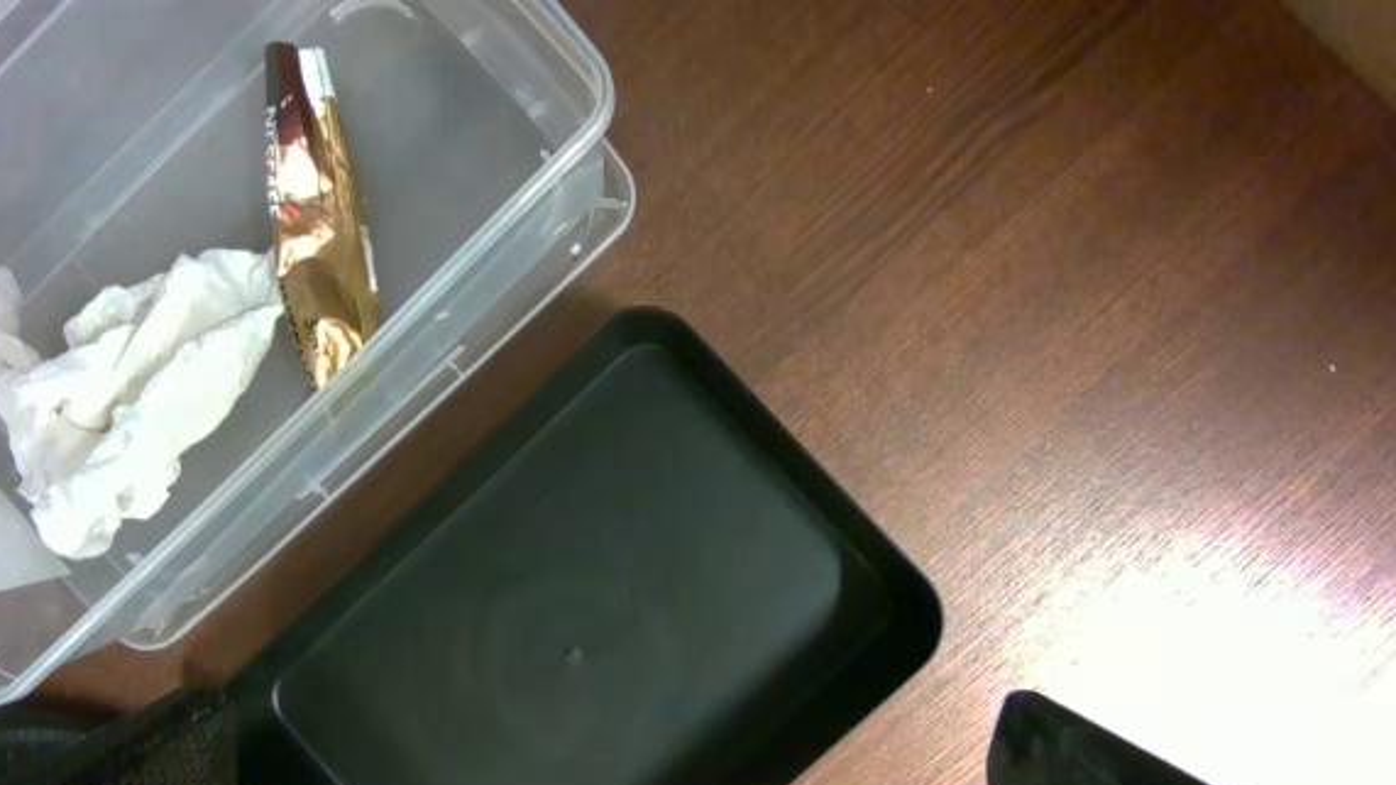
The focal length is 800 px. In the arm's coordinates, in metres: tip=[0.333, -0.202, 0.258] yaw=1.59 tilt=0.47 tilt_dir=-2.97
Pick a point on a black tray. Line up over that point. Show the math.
Black tray: at (631, 619)
Spot straight below the gripper: (656, 537)
Gap right in the picture ≈ -0.012 m
Gap up in the picture ≈ -0.037 m
Picture right, in the arm's axes = (cos(yaw), sin(yaw)) = (cos(1.59), sin(1.59)) = (-0.019, 1.000)
Picture up, in the arm's axes = (-sin(yaw), cos(yaw)) = (-1.000, -0.019)
Move = gap right * picture right + gap up * picture up = -0.012 * (-0.019, 1.000) + (-0.037) * (-1.000, -0.019) = (0.037, -0.011) m
Target = tip + move = (0.333, -0.202) + (0.037, -0.011) = (0.370, -0.213) m
Length of the move = sqrt(0.037^2 + (-0.011)^2) = 0.039 m
Lined up already (within 0.02 m)? 0.039 >= 0.02, so no
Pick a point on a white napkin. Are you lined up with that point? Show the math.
White napkin: at (106, 407)
Spot straight below the gripper: (656, 537)
Gap right in the picture ≈ -0.234 m
Gap up in the picture ≈ 0.057 m
Picture right, in the arm's axes = (cos(yaw), sin(yaw)) = (cos(1.59), sin(1.59)) = (-0.019, 1.000)
Picture up, in the arm's axes = (-sin(yaw), cos(yaw)) = (-1.000, -0.019)
Move = gap right * picture right + gap up * picture up = -0.234 * (-0.019, 1.000) + 0.057 * (-1.000, -0.019) = (-0.053, -0.235) m
Target = tip + move = (0.333, -0.202) + (-0.053, -0.235) = (0.280, -0.437) m
Length of the move = sqrt((-0.053)^2 + (-0.235)^2) = 0.241 m
Lined up (within 0.02 m)? 0.241 >= 0.02, so no
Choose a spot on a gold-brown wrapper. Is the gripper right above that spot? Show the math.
Gold-brown wrapper: at (311, 184)
Spot straight below the gripper: (656, 537)
Gap right in the picture ≈ -0.142 m
Gap up in the picture ≈ 0.149 m
Picture right, in the arm's axes = (cos(yaw), sin(yaw)) = (cos(1.59), sin(1.59)) = (-0.019, 1.000)
Picture up, in the arm's axes = (-sin(yaw), cos(yaw)) = (-1.000, -0.019)
Move = gap right * picture right + gap up * picture up = -0.142 * (-0.019, 1.000) + 0.149 * (-1.000, -0.019) = (-0.146, -0.145) m
Target = tip + move = (0.333, -0.202) + (-0.146, -0.145) = (0.187, -0.347) m
Length of the move = sqrt((-0.146)^2 + (-0.145)^2) = 0.206 m
Lined up (within 0.02 m)? 0.206 >= 0.02, so no
